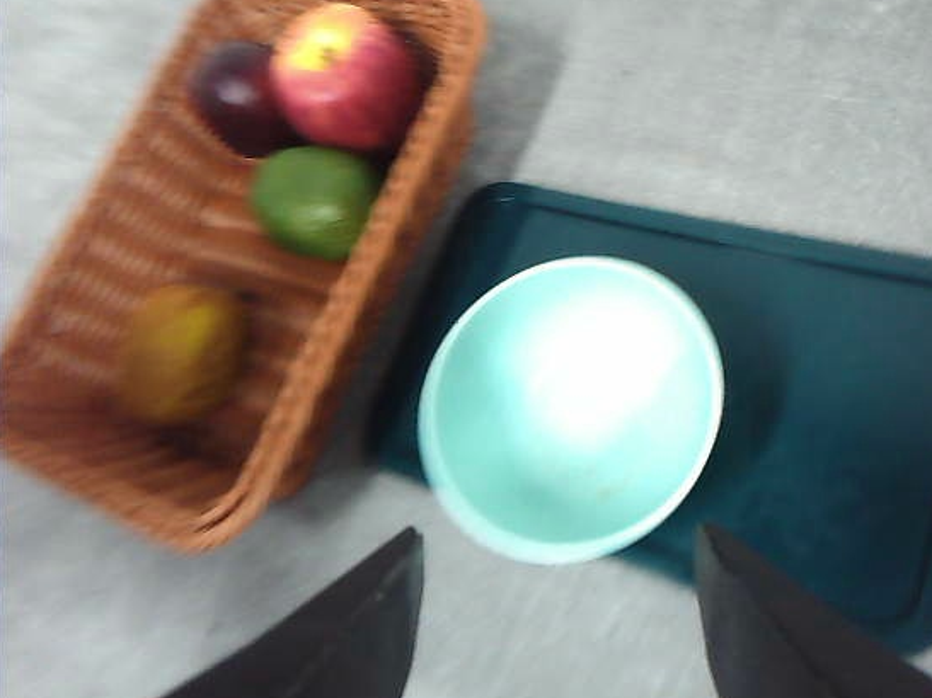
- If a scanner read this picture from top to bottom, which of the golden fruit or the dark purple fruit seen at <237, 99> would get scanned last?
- the golden fruit
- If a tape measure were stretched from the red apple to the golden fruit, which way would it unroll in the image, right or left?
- left
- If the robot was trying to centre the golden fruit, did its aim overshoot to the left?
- no
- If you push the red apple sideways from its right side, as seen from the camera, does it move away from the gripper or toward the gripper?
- away from the gripper
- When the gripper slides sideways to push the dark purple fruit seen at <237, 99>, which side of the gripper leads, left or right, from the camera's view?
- left
